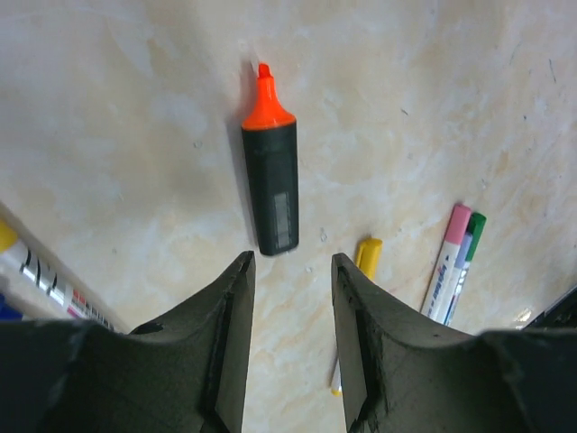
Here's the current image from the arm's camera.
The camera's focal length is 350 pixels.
Whats the length of the orange marker
Roughly is fine.
Around 10cm
Please tell me whether the purple cap at (460, 262) or the yellow cap at (370, 250) is farther from the camera.
The purple cap
What's the range from the camera to the orange marker? Roughly is fine.
Around 16cm
What's the 3D distance the purple cap at (460, 262) to the blue cap at (9, 313)? Roughly is fine.
Around 30cm
Estimate the camera's range to the blue cap at (9, 313). Roughly is fine.
Around 15cm
